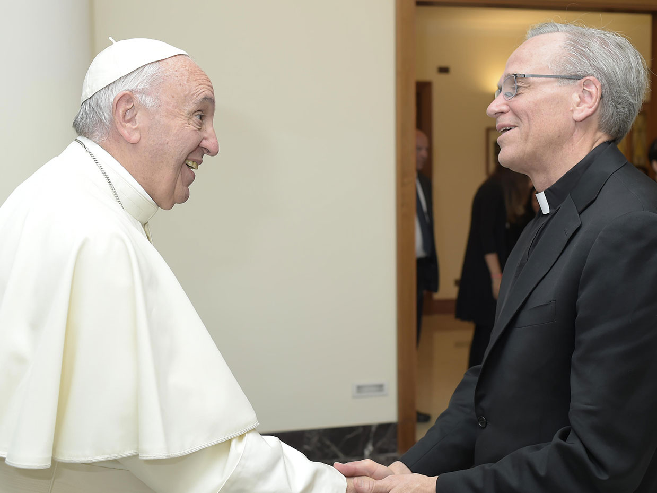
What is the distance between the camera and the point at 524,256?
1.71 metres

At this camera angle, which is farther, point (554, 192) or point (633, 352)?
point (554, 192)

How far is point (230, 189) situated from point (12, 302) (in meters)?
2.67

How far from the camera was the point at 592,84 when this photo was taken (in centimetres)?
152

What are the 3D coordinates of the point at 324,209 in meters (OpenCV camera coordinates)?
(-0.02, -0.22, 4.04)

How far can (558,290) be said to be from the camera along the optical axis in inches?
55.1

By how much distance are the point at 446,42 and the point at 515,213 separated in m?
4.71

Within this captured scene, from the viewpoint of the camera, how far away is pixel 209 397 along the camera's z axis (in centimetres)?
136

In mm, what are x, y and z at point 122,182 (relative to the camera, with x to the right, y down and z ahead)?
(-478, -148, 1580)

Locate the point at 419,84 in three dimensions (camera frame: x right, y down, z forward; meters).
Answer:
(1.19, -2.11, 8.75)

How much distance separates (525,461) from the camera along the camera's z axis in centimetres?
140

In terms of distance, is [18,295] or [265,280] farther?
[265,280]

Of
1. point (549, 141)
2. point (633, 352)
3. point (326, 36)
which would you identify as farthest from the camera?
point (326, 36)

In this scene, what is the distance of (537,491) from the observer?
4.48 ft

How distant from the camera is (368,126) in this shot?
4033mm

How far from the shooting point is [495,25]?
28.7 ft

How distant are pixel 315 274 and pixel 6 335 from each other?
110 inches

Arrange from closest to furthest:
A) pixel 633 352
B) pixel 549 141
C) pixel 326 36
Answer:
pixel 633 352 < pixel 549 141 < pixel 326 36

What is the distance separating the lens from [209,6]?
12.7 ft

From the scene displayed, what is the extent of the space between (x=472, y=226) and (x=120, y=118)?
350cm

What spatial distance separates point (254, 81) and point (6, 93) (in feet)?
5.33

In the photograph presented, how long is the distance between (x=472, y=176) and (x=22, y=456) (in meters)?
8.27
